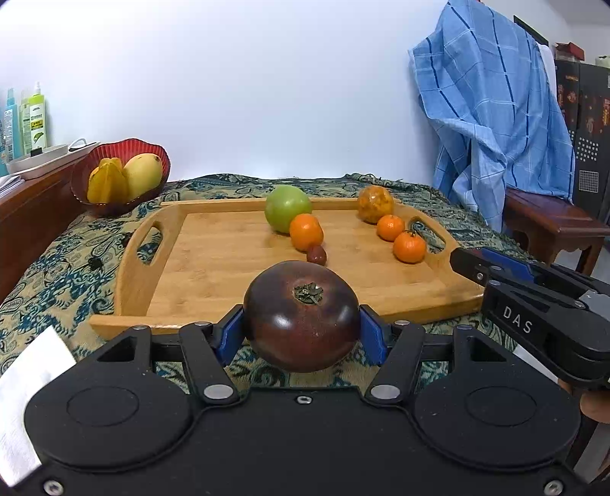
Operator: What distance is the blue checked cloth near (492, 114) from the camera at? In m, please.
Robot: about 0.618 m
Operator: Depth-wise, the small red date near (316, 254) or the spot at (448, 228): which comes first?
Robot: the small red date near (316, 254)
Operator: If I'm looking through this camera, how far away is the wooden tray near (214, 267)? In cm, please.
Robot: about 29.3 cm
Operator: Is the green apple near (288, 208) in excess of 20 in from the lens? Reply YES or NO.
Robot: NO
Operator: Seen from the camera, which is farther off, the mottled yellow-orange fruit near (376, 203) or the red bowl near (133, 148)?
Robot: the red bowl
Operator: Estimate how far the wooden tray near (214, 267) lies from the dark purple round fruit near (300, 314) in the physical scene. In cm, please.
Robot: about 19.1 cm
